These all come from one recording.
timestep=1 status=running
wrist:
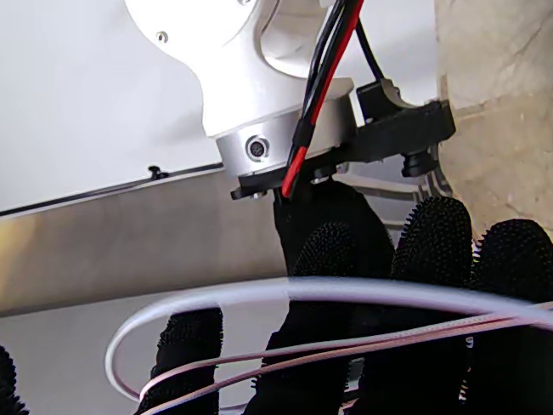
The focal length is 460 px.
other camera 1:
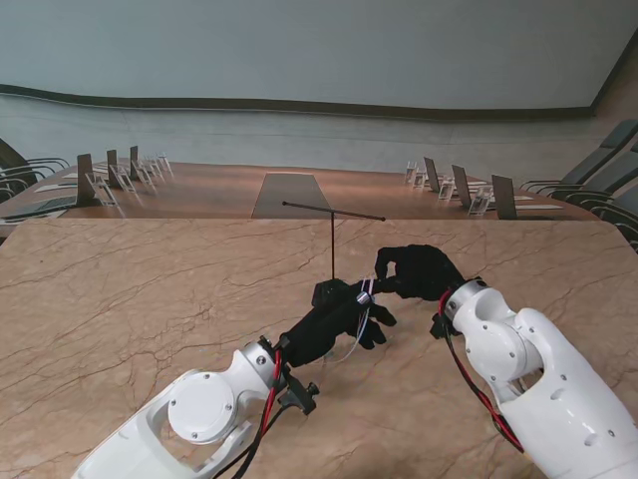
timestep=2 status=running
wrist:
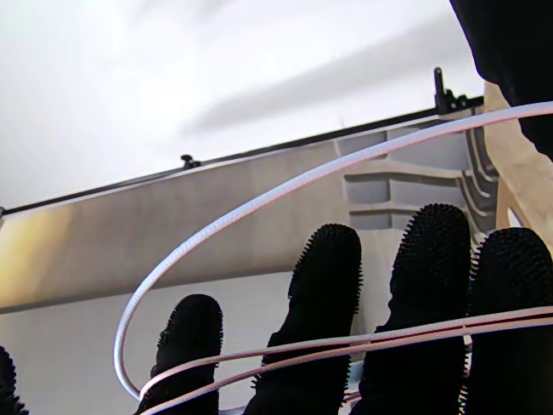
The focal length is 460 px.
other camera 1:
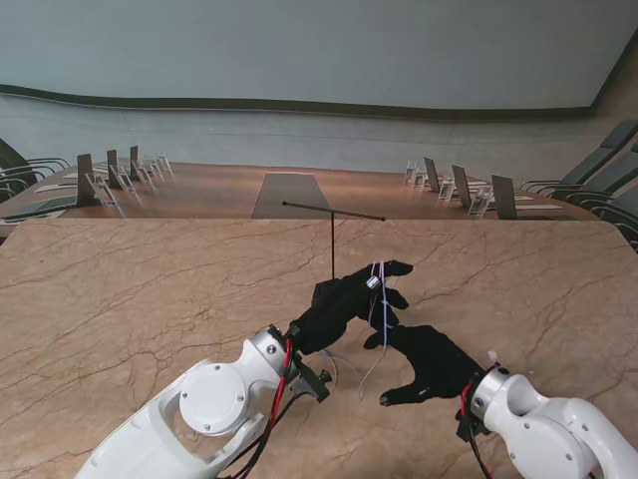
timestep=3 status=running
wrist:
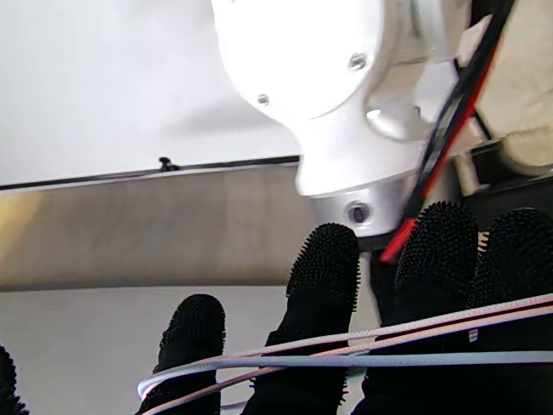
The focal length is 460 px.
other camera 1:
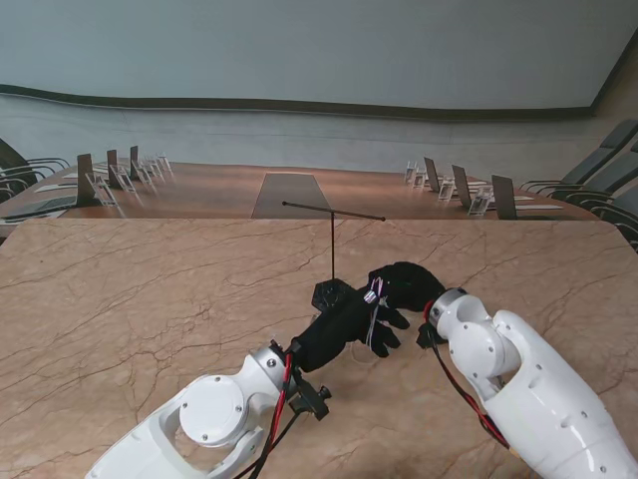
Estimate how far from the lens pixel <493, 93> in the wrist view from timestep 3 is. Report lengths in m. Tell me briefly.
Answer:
I'd estimate 0.63 m.
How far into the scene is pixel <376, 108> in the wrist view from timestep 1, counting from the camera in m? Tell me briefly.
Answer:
Roughly 0.22 m from the viewpoint.
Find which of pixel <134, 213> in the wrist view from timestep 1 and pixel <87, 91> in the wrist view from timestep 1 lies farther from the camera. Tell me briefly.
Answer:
Probably pixel <87, 91> in the wrist view from timestep 1.
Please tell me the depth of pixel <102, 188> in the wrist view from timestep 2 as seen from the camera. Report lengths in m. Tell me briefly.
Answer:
1.14 m or so.
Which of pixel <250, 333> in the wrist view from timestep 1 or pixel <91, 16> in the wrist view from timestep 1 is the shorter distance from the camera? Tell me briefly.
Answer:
The nearer one is pixel <250, 333> in the wrist view from timestep 1.
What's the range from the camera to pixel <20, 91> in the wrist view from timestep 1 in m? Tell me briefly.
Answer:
Its depth is about 1.63 m.
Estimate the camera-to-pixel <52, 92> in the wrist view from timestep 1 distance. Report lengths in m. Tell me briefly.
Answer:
Depth: 1.64 m.
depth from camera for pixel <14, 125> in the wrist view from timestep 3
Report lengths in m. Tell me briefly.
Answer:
The depth is 1.81 m.
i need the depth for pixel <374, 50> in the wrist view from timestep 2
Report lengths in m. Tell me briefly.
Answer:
Roughly 1.52 m.
